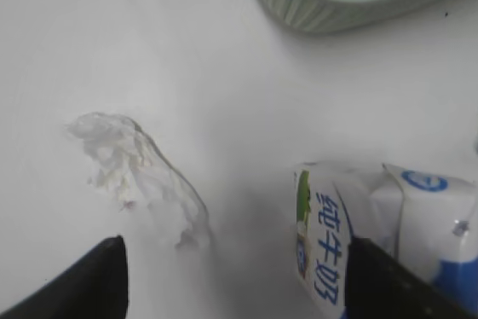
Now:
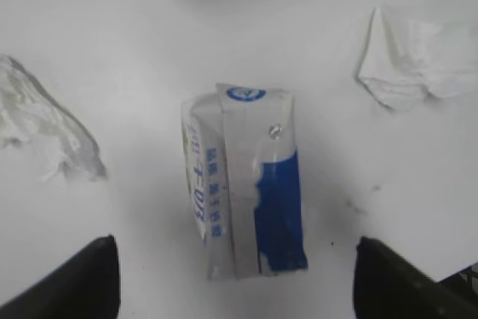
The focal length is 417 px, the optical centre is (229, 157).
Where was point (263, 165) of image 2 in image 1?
[442, 262]
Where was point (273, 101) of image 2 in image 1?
[458, 194]
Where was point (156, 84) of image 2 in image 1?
[269, 149]
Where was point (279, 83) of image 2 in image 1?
[395, 151]
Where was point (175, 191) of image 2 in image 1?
[282, 260]
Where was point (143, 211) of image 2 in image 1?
[248, 280]
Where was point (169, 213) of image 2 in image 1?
[274, 283]
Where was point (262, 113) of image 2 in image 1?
[447, 207]
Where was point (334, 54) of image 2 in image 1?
[455, 124]
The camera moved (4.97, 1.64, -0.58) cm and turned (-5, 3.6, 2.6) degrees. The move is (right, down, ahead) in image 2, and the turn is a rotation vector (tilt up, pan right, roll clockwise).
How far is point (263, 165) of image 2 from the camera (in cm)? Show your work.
In image 1: (442, 262)
Lens distortion: small
Corrected for the turn = (442, 262) rotated by (5, -3.6, -2.6) degrees = (410, 213)
Parallax in x = 410 - 263 = 147 px
Pixels from centre = 410 - 229 = 181 px
Depth = (focal length * move right - pixels from centre * move ahead) / parallax = (417 * 4.97 - 181 * (-0.58)) / 147 = (2072.49 - (-104.98)) / 147 = 2177.47 / 147 = 14.8 cm
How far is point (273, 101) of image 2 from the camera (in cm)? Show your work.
In image 1: (458, 194)
Lens distortion: small
Corrected for the turn = (458, 194) rotated by (5, -3.6, -2.6) degrees = (425, 147)
Parallax in x = 425 - 273 = 152 px
Pixels from centre = 425 - 229 = 196 px
Depth = (focal length * move right - pixels from centre * move ahead) / parallax = (417 * 4.97 - 196 * (-0.58)) / 152 = (2072.49 - (-113.68)) / 152 = 2186.17 / 152 = 14.4 cm
